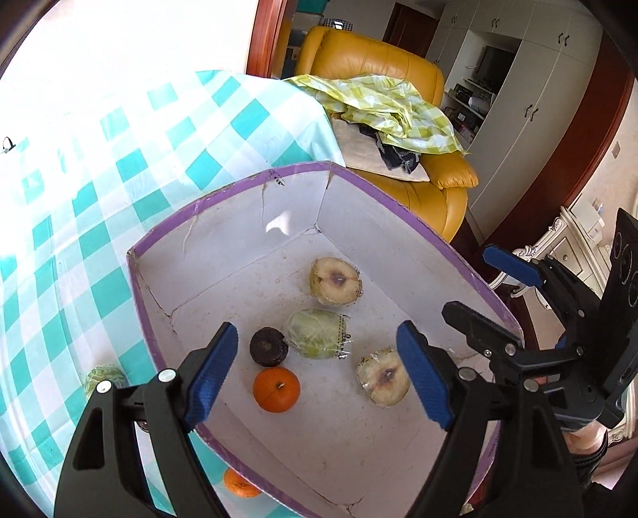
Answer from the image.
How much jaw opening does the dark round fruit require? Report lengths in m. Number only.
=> 0.041
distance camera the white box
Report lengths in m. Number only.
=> 0.292
